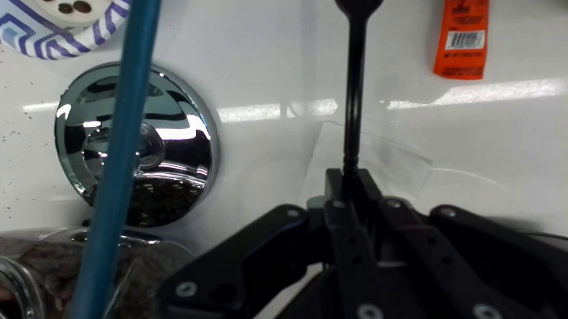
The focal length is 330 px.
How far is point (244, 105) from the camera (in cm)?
24.1
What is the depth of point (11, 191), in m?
0.288
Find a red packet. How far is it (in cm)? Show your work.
Pixel: (461, 60)
Edges: (440, 35), (486, 42)
Span in pixels = sqrt((486 - 440)^2 + (42 - 35)^2) = 47 px
Real span ≈ 2.9 cm
Distance from the camera = focal length * real span / span in pixels = 330 * 2.9 / 47 = 20.4 cm
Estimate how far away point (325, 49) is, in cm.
22.2
